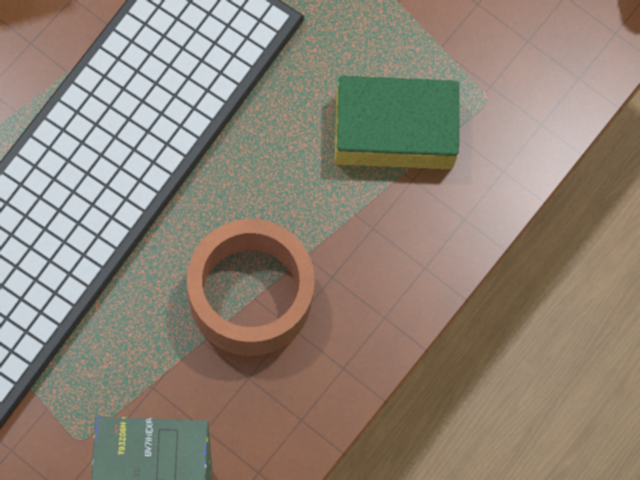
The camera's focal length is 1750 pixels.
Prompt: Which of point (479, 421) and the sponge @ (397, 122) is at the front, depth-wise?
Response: The sponge @ (397, 122)

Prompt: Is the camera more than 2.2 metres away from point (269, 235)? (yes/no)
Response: No

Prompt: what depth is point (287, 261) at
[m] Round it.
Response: 1.4 metres

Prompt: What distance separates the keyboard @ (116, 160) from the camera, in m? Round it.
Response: 1.4 metres

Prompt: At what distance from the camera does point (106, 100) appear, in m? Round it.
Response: 1.4 metres

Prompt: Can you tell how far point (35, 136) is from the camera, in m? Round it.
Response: 1.4 metres

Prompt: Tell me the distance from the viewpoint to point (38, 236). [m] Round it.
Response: 1.4 metres

